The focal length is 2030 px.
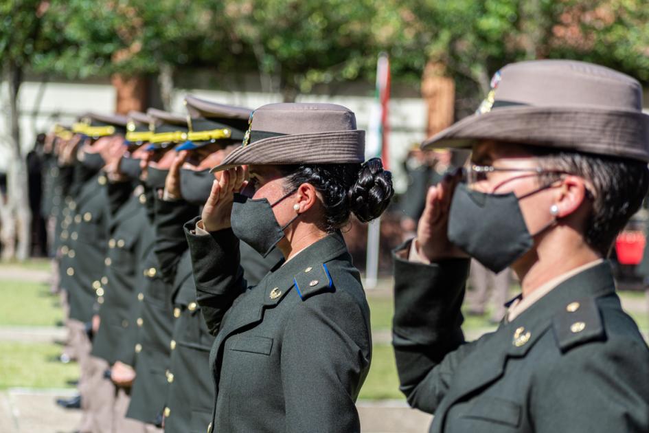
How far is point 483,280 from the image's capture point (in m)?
25.6

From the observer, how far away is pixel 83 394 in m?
14.0

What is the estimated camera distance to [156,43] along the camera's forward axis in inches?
1399

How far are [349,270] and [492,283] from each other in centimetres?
2314

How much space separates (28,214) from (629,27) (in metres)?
10.4

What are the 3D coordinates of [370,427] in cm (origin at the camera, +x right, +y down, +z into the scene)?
(32, 146, 1405)

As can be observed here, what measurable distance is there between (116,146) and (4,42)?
52.8 feet

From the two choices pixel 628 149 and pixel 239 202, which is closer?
pixel 628 149

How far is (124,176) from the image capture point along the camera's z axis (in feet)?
44.7

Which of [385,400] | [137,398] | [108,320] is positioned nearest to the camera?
[137,398]

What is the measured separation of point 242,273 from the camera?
6812mm

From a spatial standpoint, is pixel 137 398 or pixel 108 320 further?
pixel 108 320

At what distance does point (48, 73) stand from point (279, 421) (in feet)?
101

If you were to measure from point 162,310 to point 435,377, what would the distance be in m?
4.80

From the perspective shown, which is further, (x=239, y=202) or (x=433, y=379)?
(x=239, y=202)

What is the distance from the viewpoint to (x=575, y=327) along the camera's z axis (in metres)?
4.14

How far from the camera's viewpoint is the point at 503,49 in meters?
34.3

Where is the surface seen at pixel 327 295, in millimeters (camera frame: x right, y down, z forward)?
(8, 224, 5715)

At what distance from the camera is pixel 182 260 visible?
902 cm

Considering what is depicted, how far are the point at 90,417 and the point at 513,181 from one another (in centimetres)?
891

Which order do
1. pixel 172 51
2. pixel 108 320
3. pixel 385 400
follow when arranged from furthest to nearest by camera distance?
1. pixel 172 51
2. pixel 385 400
3. pixel 108 320

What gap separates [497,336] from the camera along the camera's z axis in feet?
14.9

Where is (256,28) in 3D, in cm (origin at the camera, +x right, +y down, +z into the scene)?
(-118, -326, 3522)
